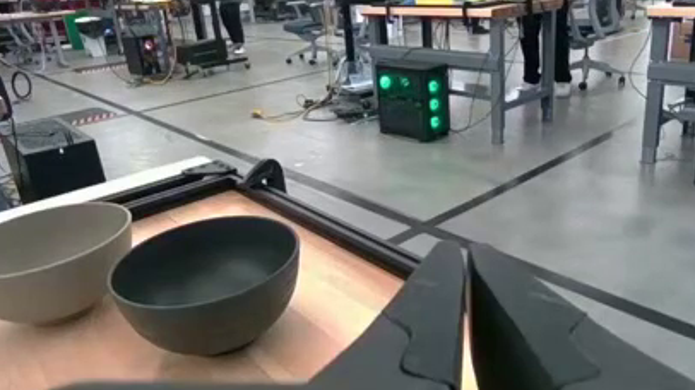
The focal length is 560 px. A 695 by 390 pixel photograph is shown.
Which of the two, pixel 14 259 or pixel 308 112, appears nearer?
pixel 14 259

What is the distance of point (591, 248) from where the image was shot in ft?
6.929

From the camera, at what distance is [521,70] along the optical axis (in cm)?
361.7

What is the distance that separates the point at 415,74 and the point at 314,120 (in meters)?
1.035

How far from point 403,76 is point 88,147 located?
1.912 meters

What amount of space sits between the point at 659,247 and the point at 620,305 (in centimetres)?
47.3

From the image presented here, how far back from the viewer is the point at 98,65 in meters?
6.099

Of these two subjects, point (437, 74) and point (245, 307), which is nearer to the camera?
point (245, 307)

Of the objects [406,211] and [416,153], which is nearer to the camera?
[406,211]

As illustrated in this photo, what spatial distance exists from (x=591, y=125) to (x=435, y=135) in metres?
1.032

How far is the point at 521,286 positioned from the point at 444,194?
8.792 feet

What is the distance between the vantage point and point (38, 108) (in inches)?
196.16

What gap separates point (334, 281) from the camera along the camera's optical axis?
1.801ft

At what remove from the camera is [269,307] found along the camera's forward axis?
44.5 cm

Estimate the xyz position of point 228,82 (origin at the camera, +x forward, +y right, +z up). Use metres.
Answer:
(5.349, -1.114, 1.072)

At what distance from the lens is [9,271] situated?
1.855 feet

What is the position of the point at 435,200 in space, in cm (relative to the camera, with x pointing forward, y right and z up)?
(264.4, 43.2, -2.7)

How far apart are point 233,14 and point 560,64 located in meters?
3.456

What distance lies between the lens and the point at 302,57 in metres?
5.985

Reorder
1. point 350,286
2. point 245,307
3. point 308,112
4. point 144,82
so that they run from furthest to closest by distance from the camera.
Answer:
1. point 144,82
2. point 308,112
3. point 350,286
4. point 245,307

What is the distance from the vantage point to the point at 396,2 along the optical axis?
3.494 metres

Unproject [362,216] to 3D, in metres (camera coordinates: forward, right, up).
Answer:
(2.580, 0.075, -0.097)

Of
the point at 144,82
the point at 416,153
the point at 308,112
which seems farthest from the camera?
the point at 144,82
